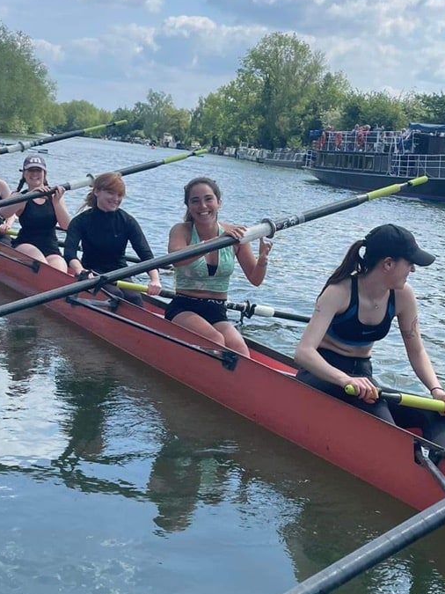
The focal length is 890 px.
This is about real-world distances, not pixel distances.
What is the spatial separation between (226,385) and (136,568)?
3.08m

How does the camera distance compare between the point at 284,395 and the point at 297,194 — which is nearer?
the point at 284,395

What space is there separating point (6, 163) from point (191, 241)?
138 ft

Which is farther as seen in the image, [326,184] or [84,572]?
[326,184]

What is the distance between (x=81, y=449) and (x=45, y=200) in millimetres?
6089

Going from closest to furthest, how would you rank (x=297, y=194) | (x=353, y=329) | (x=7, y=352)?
1. (x=353, y=329)
2. (x=7, y=352)
3. (x=297, y=194)

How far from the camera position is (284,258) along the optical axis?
2055cm

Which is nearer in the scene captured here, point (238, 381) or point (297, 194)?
point (238, 381)

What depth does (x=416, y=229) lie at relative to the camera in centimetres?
2859

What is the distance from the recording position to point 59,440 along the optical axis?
7.05 meters

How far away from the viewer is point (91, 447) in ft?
22.8

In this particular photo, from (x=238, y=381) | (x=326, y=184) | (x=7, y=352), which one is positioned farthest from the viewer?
(x=326, y=184)

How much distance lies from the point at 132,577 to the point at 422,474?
1.96 metres

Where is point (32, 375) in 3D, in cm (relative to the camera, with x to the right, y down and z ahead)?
(-186, 77, 887)

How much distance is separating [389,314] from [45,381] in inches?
153

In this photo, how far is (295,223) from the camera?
800 cm

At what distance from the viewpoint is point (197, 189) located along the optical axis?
805 centimetres

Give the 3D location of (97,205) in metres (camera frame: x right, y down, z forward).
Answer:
(-1.35, -0.99, 9.80)

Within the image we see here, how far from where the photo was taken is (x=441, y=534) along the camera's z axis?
560cm

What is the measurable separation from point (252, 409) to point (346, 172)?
48.1m

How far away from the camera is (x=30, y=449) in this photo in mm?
6783

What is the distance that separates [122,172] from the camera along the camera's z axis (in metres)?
10.9

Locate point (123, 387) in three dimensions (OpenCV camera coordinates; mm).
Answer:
(-946, 875, 8637)
